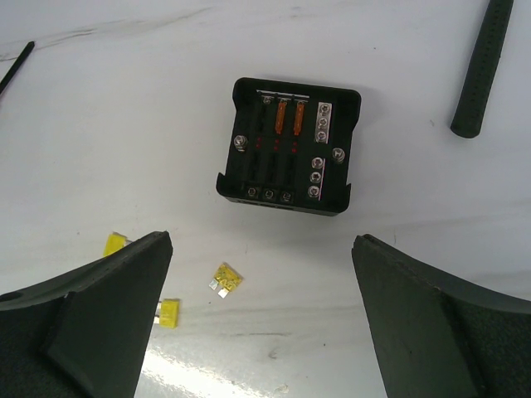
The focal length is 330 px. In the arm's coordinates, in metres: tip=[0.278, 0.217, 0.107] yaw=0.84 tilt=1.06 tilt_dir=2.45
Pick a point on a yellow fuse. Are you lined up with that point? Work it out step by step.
Yellow fuse: at (227, 278)
Spot straight below the gripper: (269, 248)
Error right in the picture ≈ -0.031 m
Error up in the picture ≈ -0.022 m
Picture right, in the arm's axes = (cos(yaw), sin(yaw)) = (cos(0.84), sin(0.84)) = (0.667, 0.745)
Picture up, in the arm's axes = (-sin(yaw), cos(yaw)) = (-0.745, 0.667)
Move = error right × picture right + error up × picture up = -0.031 × (0.667, 0.745) + (-0.022) × (-0.745, 0.667) = (-0.004, -0.038) m
Goal = tip + move = (0.278, 0.217) + (-0.004, -0.038) = (0.274, 0.179) m
Distance to move = √((-0.004)² + (-0.038)²) = 0.038 m
Lined up (within 0.02 m)? 0.038 ≥ 0.02, so no
